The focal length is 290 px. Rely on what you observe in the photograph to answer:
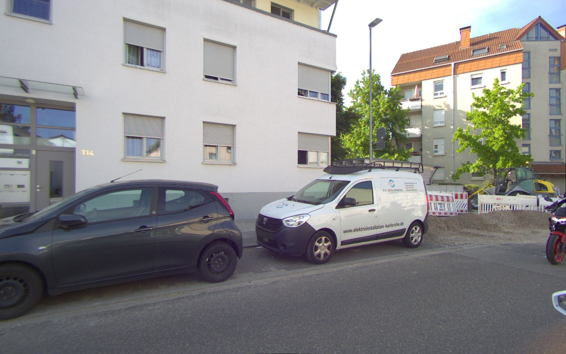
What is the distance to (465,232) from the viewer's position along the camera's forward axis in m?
8.62

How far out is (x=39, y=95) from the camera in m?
7.83

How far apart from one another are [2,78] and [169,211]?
7.02 m

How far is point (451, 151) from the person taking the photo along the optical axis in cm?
2814

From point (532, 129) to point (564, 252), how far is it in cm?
2810

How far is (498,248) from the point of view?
6679 mm

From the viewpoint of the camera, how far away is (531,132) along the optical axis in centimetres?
2720

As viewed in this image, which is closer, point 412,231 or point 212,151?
point 412,231

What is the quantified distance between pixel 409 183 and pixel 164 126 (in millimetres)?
7355

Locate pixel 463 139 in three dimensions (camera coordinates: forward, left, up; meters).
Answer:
(22.77, -13.99, 3.00)

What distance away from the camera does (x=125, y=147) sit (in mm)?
8989

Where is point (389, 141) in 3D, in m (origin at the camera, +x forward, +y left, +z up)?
(31.20, -11.26, 3.90)

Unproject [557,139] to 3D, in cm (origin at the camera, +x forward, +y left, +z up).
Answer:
(2711, -2540, 352)

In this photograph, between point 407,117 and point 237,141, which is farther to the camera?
point 407,117

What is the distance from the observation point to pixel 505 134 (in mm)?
24191

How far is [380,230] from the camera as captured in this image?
6.19 meters

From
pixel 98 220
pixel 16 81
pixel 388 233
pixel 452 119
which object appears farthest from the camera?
pixel 452 119

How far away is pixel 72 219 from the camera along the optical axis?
3319 mm

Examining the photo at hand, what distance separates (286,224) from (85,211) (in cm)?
306

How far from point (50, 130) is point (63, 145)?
1863 mm

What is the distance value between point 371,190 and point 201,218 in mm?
3703

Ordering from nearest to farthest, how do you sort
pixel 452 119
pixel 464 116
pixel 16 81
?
pixel 16 81
pixel 464 116
pixel 452 119

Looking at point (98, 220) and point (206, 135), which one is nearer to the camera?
point (98, 220)
